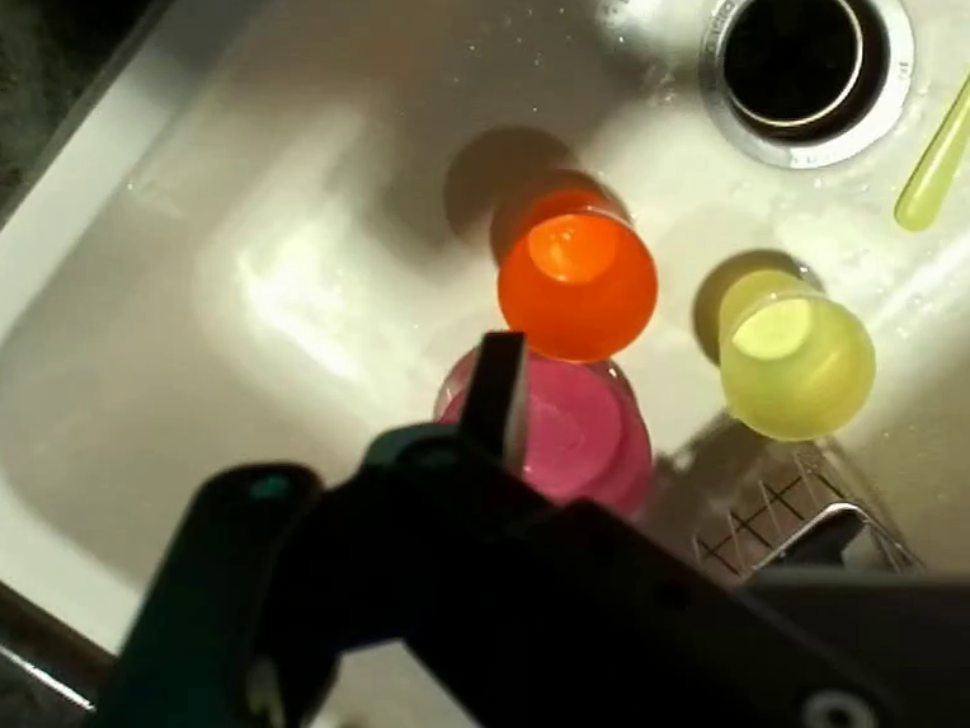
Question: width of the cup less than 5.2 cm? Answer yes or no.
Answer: no

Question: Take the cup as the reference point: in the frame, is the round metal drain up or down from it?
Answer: up

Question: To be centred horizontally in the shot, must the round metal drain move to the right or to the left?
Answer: left

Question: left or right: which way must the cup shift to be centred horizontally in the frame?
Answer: left

